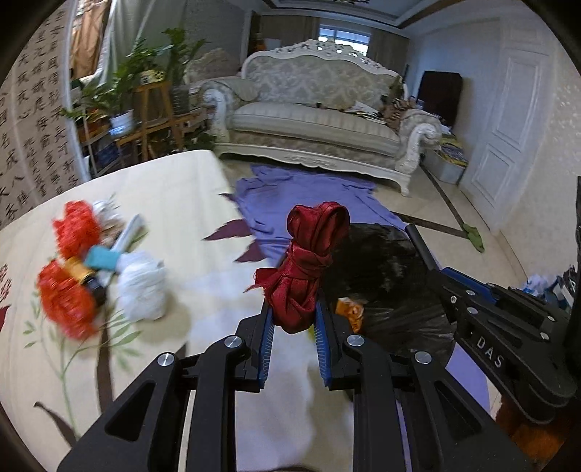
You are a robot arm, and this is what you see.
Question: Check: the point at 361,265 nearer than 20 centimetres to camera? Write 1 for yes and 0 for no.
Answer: 0

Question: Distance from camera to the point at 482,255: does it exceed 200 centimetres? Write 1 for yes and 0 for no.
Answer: 0

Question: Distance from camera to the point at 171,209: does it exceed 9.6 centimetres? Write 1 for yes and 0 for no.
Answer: 1

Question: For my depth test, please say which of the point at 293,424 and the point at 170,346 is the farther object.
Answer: the point at 170,346

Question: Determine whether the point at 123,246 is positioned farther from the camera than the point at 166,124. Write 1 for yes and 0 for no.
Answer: 0

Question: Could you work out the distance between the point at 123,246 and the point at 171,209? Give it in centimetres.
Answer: 7.8 centimetres

